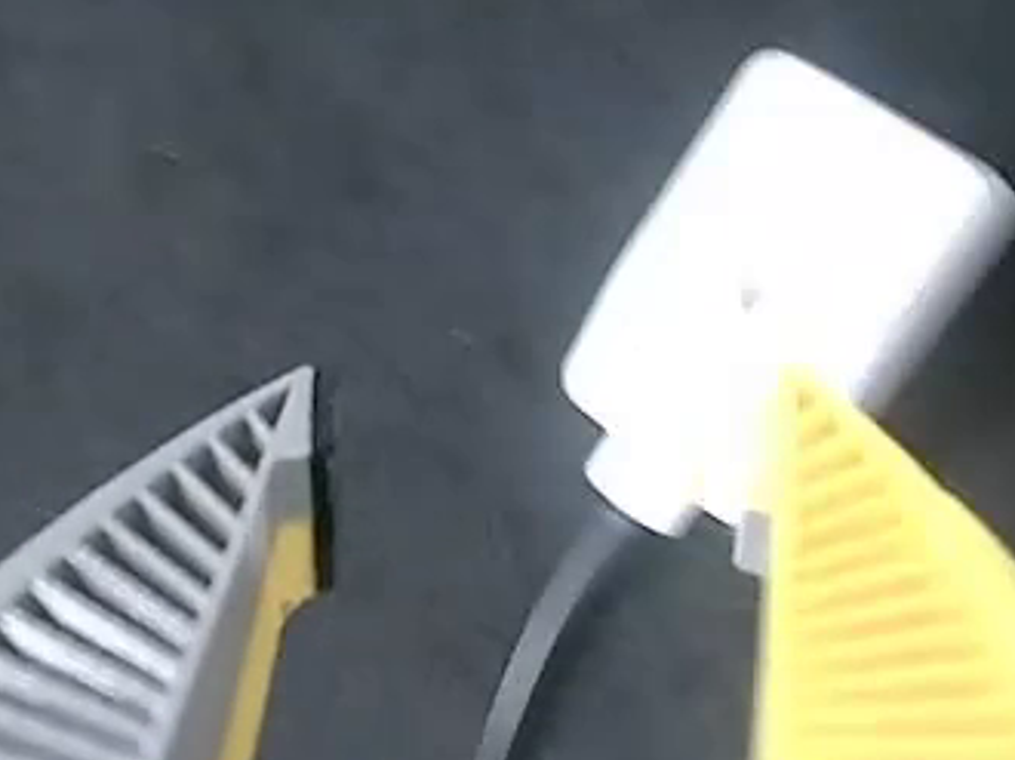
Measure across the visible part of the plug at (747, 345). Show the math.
Real size ≈ 5.5 cm
Endpoints: (634, 515), (901, 116)
Size in the image = √((901 - 634)² + (515 - 116)²) = 480 px
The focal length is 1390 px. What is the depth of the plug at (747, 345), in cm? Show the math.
Depth = focal length · real size / size in the image = 1390 · 5.5 / 480 = 15.9 cm
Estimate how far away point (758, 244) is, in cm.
15.9
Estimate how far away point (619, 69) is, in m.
0.197
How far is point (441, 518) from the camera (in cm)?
19.9
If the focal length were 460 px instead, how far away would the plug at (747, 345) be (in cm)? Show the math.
Depth = focal length · real size / size in the image = 460 · 5.5 / 480 = 5.3 cm
